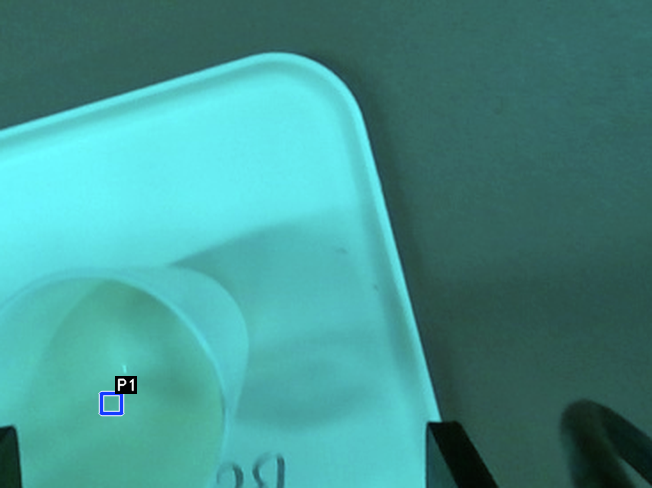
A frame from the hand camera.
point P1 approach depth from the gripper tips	9.0cm
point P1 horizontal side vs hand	Left
